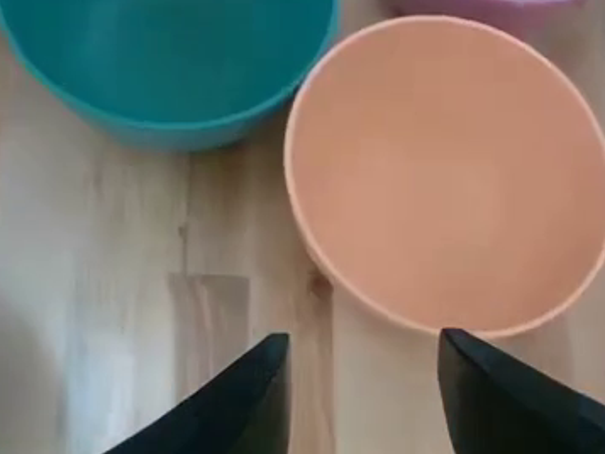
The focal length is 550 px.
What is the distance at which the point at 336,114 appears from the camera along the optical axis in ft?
0.88

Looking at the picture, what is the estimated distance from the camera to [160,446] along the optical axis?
6.0 cm

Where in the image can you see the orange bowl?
(453,170)

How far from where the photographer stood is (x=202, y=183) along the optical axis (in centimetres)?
29.6

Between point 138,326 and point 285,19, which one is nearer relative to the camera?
point 138,326

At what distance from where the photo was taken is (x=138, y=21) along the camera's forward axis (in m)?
0.31

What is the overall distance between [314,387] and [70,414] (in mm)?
116

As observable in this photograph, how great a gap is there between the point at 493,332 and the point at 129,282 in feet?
0.57

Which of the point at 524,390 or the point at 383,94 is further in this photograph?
the point at 383,94

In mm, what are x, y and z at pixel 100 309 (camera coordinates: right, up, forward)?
(-99, -40, 268)

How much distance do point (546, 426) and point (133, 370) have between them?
0.755ft

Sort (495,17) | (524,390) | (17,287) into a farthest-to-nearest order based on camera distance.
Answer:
(495,17), (17,287), (524,390)

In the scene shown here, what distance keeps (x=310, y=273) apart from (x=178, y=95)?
122mm

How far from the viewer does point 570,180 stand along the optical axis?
267 mm

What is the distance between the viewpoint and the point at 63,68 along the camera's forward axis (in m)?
0.28

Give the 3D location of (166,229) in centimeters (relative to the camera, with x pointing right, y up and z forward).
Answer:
(-7.0, -0.2, 28.5)

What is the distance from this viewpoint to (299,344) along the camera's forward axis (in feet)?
0.90

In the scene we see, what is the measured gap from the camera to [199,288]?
0.912 feet
